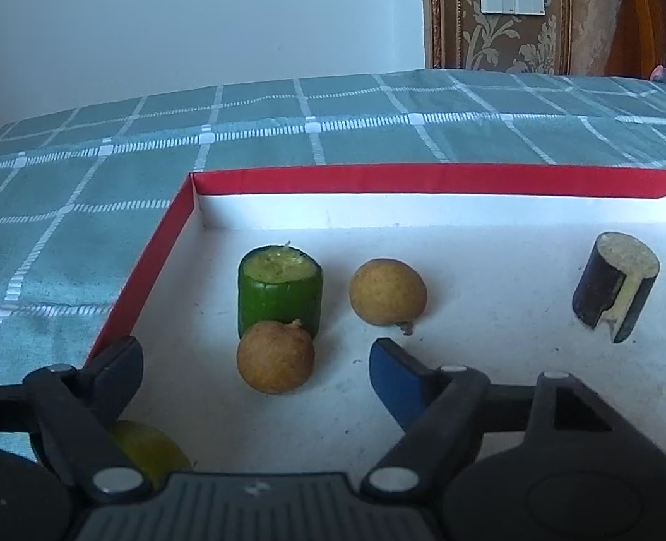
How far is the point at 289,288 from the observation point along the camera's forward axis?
0.17 meters

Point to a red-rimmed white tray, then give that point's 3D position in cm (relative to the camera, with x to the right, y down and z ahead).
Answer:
(144,286), at (-7.5, 0.7, 17.9)

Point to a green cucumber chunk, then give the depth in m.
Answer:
[280, 289], 0.169 m

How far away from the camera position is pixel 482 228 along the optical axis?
0.25 m

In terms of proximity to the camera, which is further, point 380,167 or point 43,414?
point 380,167

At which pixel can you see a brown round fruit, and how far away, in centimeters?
[275, 356], 15.4 centimeters

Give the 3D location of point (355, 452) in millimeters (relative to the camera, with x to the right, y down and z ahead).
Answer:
(9, 60, 148)

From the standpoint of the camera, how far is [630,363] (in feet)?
0.56

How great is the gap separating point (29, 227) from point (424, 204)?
0.826 ft

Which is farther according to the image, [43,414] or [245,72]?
[245,72]

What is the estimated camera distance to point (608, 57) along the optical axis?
984mm

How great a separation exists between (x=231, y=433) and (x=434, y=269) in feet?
0.40

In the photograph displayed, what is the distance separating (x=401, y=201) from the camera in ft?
0.81

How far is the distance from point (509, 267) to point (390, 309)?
80mm

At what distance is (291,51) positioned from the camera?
0.72 m

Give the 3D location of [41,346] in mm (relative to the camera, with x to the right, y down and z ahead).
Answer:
(-130, 38, 183)

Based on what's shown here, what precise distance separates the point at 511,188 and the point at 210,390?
7.32 inches

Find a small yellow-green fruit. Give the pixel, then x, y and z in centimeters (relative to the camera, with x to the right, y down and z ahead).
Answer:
[151, 447], at (-4.7, 4.8, 11.3)

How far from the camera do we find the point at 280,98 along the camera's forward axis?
0.46 metres

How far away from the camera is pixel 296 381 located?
158 millimetres

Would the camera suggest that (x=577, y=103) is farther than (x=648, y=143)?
Yes
